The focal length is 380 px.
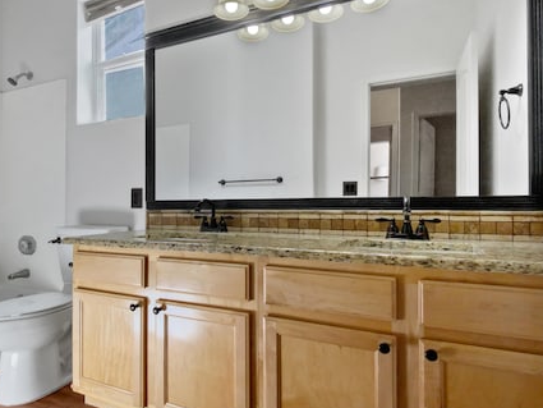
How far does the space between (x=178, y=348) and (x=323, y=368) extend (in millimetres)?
574

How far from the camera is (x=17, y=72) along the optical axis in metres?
2.69

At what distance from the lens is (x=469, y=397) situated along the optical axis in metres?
1.11

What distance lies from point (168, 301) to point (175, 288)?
2.7 inches

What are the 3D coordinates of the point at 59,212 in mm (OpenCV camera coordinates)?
(-1518, 65, 2528)

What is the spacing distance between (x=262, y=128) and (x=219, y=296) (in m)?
0.89

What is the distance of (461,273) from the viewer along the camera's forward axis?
1110mm

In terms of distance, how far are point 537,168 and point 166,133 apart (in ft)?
5.66

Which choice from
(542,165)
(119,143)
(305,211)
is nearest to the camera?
(542,165)

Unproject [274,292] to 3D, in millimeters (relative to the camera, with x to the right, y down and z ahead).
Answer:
(1, 300, 1319)

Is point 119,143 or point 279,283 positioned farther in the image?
point 119,143

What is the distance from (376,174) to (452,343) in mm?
771

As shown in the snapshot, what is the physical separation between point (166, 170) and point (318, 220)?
0.94 m

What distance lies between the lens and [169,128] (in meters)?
2.12

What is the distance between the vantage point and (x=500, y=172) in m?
1.56

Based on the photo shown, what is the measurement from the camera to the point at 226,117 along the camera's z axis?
1.98 metres

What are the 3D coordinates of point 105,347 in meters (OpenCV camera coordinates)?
(-0.74, 0.63, 1.62)

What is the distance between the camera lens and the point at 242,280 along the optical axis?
1.36m

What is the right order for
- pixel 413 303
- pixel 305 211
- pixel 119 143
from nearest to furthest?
1. pixel 413 303
2. pixel 305 211
3. pixel 119 143

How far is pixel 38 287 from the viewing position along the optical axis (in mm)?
2604

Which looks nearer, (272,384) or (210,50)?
(272,384)

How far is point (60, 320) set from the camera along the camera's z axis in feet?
6.23

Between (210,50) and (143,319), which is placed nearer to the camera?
(143,319)
